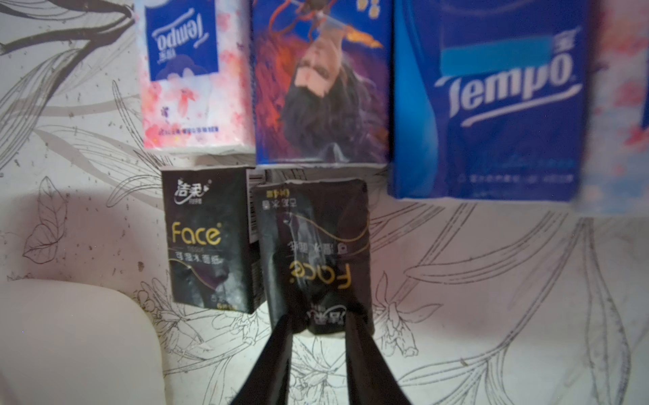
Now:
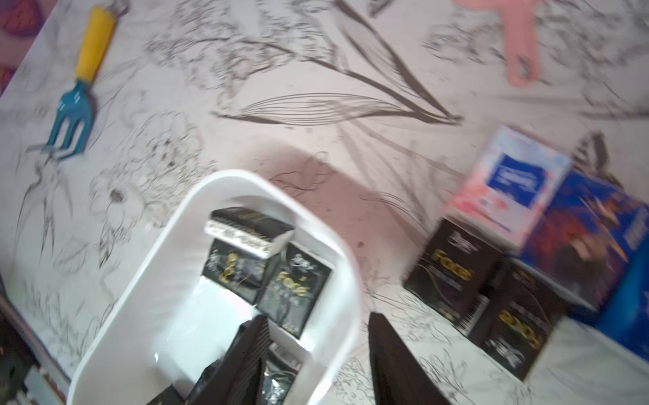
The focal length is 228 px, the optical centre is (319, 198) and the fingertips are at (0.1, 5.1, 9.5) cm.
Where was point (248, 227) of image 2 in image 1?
out of view
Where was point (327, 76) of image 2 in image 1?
out of view
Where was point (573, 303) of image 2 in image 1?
[354, 175]
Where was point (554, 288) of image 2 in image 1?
[319, 173]
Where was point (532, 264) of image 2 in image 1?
[272, 159]
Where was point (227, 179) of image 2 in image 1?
out of view
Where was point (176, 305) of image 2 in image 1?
out of view
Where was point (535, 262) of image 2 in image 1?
[274, 152]
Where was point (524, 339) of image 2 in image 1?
[328, 286]
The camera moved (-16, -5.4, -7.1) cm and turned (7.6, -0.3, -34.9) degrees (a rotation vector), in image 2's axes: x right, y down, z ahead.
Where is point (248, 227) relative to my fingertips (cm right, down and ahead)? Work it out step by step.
Match in image 1: out of view, so can't triangulate
Depth by eye ≈ 19.8 cm
Right of the camera ≈ -6.1 cm
Down from the camera ≈ 2.3 cm
From the fingertips = (right, down, depth) - fingertips = (-6.1, 2.3, 19.8) - (0.1, 5.1, 9.5) = (-6.2, -2.8, 10.3) cm
If I closed now, would that point be between the fingertips? no
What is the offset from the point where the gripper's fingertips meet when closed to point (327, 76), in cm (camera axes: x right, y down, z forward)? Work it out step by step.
Match in image 1: out of view, so can't triangulate
Depth by eye ≈ 25.2 cm
Right of the camera ≈ 0.9 cm
Down from the camera ≈ -12.6 cm
From the fingertips = (right, down, depth) - fingertips = (0.9, -12.6, 25.2) - (0.1, 5.1, 9.5) = (0.8, -17.7, 15.7) cm
If I closed now, would that point be between the fingertips? no
